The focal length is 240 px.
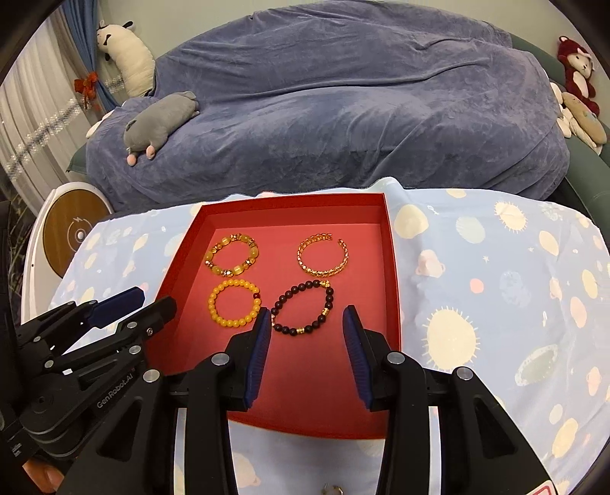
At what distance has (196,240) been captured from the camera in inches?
11.34

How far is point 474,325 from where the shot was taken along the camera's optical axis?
187 millimetres

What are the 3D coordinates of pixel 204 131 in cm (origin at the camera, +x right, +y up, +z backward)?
(-39.1, 48.0, -75.8)

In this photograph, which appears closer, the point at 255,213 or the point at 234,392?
the point at 234,392

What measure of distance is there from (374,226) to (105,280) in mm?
468

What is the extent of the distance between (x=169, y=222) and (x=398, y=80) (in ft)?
3.287

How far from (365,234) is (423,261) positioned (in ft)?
0.261

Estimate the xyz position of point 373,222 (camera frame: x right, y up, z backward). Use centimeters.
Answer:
(8.3, 4.2, -28.4)

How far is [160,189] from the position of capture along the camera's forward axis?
2.718 feet

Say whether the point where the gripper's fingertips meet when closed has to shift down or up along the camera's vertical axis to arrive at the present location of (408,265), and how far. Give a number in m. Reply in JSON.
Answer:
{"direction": "up", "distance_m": 0.026}

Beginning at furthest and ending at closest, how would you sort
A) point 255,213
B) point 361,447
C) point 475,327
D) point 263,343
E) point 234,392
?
1. point 255,213
2. point 475,327
3. point 361,447
4. point 263,343
5. point 234,392

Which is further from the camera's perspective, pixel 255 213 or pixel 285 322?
pixel 255 213

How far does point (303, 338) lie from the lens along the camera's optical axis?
0.217 m

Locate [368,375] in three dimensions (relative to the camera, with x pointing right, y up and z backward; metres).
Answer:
(0.022, -0.042, -0.073)

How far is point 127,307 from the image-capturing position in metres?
0.146

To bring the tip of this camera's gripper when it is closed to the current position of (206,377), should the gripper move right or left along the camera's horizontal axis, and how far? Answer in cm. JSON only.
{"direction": "left", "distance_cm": 3.5}

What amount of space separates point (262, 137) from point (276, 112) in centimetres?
12.8

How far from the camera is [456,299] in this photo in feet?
0.680

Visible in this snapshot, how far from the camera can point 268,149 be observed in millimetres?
693

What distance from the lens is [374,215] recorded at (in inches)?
10.77

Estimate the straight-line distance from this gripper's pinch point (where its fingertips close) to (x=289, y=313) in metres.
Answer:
0.110

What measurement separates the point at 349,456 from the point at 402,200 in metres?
0.286

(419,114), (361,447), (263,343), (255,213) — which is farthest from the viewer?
(419,114)

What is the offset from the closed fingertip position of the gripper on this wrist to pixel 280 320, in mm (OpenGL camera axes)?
(-28, -29, -103)

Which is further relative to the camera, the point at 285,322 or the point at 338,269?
the point at 338,269

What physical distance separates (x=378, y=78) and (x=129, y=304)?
1.096 metres

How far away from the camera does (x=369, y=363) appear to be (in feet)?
0.256
